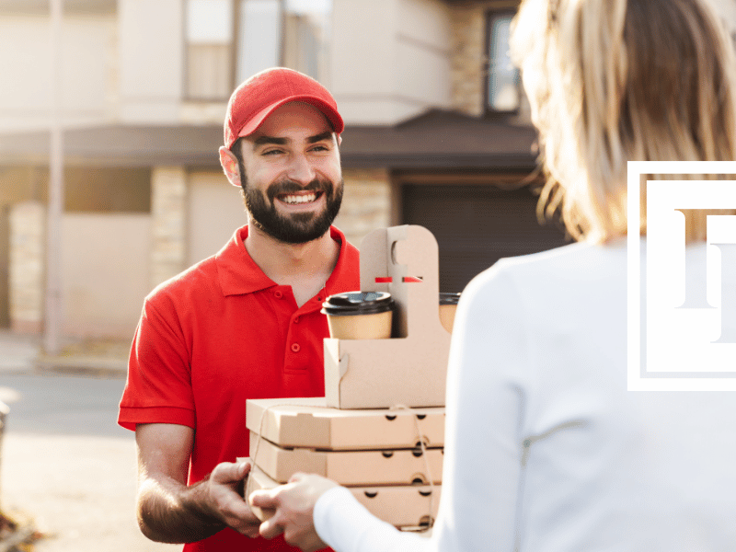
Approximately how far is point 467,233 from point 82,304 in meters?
8.06

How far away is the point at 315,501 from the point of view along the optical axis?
181cm

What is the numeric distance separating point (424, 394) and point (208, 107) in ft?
52.2

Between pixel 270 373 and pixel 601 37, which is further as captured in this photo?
pixel 270 373

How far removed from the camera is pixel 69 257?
1800 cm

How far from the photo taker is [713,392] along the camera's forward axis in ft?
4.29

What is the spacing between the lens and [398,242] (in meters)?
2.17

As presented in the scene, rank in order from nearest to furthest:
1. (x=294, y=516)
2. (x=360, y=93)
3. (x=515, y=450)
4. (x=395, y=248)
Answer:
(x=515, y=450), (x=294, y=516), (x=395, y=248), (x=360, y=93)

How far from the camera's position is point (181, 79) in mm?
17224

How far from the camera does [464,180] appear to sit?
16.2m

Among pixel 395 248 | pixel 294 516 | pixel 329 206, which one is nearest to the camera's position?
pixel 294 516

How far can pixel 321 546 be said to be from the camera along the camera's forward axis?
181cm

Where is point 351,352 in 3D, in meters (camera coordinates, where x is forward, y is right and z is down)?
(2.06, -0.04, 0.18)

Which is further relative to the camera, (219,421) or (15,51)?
(15,51)

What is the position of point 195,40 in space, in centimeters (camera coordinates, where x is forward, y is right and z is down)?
(1728, -344, -469)

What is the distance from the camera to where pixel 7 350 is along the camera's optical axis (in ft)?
52.8

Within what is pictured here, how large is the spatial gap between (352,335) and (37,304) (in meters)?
17.5

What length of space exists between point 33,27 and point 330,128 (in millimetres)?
18551

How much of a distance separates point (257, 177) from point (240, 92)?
0.27 m

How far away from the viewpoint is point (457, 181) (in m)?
16.3

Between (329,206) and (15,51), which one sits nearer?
(329,206)

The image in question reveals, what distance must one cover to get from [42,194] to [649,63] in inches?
746

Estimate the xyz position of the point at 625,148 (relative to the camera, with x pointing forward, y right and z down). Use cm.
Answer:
(138, 41, -20)
